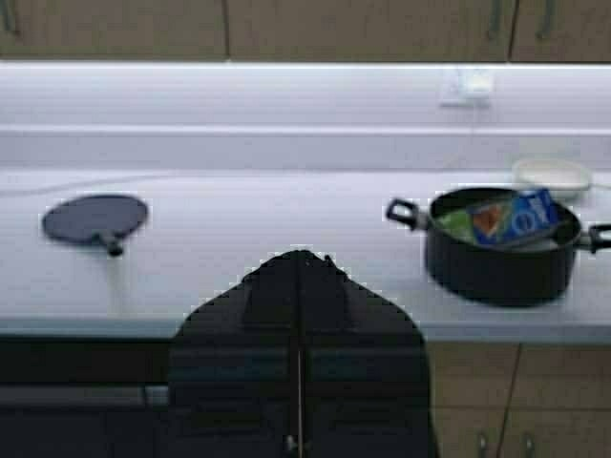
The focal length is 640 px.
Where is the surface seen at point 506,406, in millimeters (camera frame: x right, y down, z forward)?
(307, 245, 948)

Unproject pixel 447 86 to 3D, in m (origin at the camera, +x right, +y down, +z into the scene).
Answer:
(0.292, -0.321, 1.276)

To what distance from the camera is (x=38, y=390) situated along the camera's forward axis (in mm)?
995

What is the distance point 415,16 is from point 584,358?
0.547 m

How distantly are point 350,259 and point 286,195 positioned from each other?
0.277 m

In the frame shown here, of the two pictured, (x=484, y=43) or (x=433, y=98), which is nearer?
(x=484, y=43)

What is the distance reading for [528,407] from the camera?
0.948 metres

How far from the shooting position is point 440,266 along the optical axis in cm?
93.3

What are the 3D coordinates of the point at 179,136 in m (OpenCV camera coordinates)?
(-0.257, -0.224, 1.311)

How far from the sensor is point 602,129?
51.58 inches

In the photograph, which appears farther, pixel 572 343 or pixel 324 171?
pixel 324 171

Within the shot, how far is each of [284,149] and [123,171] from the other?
347 mm

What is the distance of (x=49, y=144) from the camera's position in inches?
52.04

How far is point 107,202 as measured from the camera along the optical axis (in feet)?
3.899

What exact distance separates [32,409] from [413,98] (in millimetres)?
912

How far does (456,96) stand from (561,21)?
391 mm

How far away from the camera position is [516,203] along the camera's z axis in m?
0.963

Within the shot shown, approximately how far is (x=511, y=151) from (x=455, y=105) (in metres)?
0.157

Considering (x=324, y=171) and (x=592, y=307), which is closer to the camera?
(x=592, y=307)

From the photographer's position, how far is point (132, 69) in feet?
4.156

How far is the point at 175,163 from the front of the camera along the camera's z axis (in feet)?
4.384
